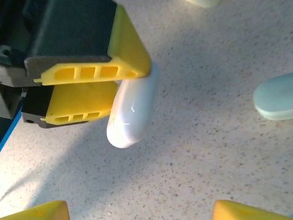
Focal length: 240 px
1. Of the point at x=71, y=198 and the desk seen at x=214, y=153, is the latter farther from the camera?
no
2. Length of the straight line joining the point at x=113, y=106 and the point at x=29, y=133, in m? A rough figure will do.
0.49
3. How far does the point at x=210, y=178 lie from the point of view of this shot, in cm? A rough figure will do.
25
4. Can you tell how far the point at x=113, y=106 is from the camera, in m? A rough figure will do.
0.15
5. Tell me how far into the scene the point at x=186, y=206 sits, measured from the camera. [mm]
249
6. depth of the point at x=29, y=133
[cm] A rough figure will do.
56
